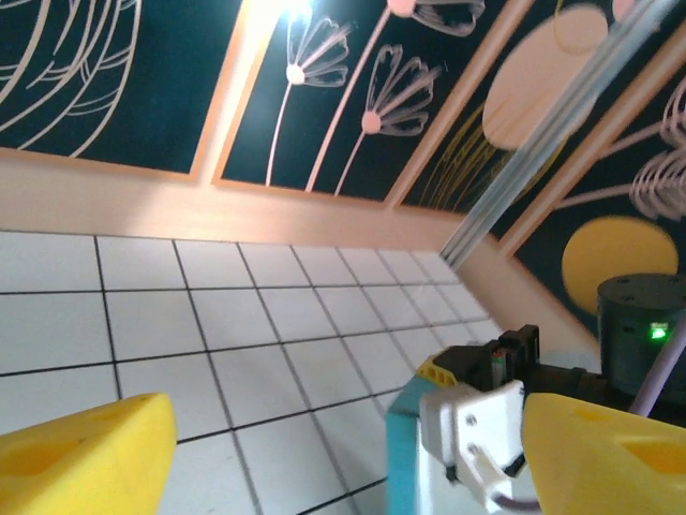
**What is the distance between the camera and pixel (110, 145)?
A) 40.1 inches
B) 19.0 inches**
B

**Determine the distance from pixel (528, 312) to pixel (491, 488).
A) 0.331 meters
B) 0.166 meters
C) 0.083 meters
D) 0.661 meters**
D

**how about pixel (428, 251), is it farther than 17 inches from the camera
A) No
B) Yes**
B

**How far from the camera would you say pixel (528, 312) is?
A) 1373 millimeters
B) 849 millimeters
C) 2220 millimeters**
B

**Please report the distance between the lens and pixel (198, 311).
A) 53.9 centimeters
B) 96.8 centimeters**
A

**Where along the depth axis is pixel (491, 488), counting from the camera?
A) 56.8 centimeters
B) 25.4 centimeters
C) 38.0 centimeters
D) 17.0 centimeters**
B

